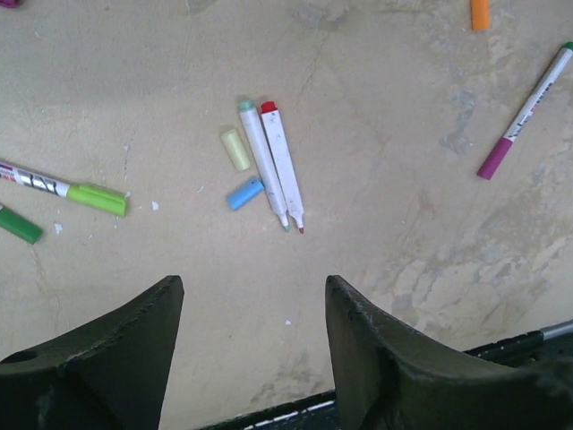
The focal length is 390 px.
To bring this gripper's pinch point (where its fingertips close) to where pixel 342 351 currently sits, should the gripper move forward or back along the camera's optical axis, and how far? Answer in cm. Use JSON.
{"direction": "back", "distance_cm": 3.6}

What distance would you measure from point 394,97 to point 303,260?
0.525ft

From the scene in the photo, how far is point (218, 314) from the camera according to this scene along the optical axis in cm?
34.0

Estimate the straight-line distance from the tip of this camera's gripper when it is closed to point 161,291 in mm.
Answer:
40

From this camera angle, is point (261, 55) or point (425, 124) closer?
point (261, 55)

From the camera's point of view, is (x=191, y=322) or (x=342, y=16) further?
(x=191, y=322)

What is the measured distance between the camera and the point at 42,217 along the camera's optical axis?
27.3 cm

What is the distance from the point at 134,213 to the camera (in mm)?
292

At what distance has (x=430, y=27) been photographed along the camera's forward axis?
0.316 meters

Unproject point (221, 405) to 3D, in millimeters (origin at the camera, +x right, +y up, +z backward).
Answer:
(-64, -186, -372)

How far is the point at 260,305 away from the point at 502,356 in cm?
31.6

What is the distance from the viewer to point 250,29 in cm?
27.7

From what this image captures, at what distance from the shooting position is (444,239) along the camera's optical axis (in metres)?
0.389

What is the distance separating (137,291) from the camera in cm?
31.2

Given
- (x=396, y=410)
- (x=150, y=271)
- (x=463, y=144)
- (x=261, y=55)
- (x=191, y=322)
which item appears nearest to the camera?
(x=396, y=410)

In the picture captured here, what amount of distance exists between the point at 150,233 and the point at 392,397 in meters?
0.265

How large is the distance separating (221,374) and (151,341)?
282 mm

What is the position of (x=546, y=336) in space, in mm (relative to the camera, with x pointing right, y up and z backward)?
(321, -150, -479)

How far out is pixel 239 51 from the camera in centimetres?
27.9

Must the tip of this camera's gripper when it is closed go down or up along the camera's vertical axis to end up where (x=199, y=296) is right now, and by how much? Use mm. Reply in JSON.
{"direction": "down", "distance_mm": 45}

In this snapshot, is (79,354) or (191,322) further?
(191,322)

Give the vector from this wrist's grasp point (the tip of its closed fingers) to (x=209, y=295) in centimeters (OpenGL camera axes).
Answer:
(-5.5, -4.4, -18.4)

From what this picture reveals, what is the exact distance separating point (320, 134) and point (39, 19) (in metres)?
0.208

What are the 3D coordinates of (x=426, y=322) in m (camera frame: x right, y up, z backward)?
(0.151, -0.116, -0.417)

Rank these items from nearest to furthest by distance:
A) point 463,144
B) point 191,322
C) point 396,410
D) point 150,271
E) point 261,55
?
1. point 396,410
2. point 261,55
3. point 150,271
4. point 191,322
5. point 463,144

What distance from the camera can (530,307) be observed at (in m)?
0.459

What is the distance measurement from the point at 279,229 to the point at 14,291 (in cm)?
21.1
